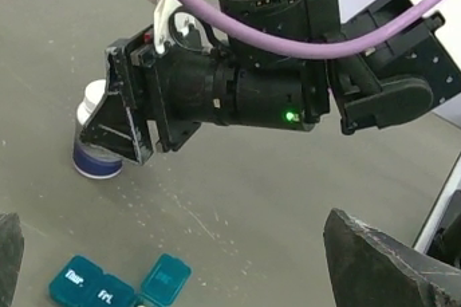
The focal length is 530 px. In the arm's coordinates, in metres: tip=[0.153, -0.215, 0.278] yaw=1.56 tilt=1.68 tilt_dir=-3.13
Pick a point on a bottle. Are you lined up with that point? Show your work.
Bottle: pixel (94, 162)
Spot straight below the gripper: below the picture
Gap right in the picture ≈ -0.030 m
Gap up in the picture ≈ 0.262 m
Picture right, in the arm's axes = (cos(yaw), sin(yaw)) = (cos(1.56), sin(1.56)) = (0.011, 1.000)
Picture up, in the arm's axes = (-sin(yaw), cos(yaw)) = (-1.000, 0.011)
Move = gap right * picture right + gap up * picture up = -0.030 * (0.011, 1.000) + 0.262 * (-1.000, 0.011) = (-0.262, -0.027) m
Target = tip + move = (0.153, -0.215) + (-0.262, -0.027) = (-0.109, -0.242) m
Length of the move = sqrt((-0.262)^2 + (-0.027)^2) = 0.263 m
Lined up (within 0.02 m)? 0.263 >= 0.02, so no
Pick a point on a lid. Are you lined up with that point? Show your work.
Lid: pixel (168, 276)
Spot straight below the gripper: below the picture
Gap right in the picture ≈ 0.043 m
Gap up in the picture ≈ 0.147 m
Picture right, in the arm's axes = (cos(yaw), sin(yaw)) = (cos(1.56), sin(1.56)) = (0.011, 1.000)
Picture up, in the arm's axes = (-sin(yaw), cos(yaw)) = (-1.000, 0.011)
Move = gap right * picture right + gap up * picture up = 0.043 * (0.011, 1.000) + 0.147 * (-1.000, 0.011) = (-0.147, 0.045) m
Target = tip + move = (0.153, -0.215) + (-0.147, 0.045) = (0.006, -0.170) m
Length of the move = sqrt((-0.147)^2 + 0.045^2) = 0.154 m
Lined up (within 0.02 m)? 0.154 >= 0.02, so no
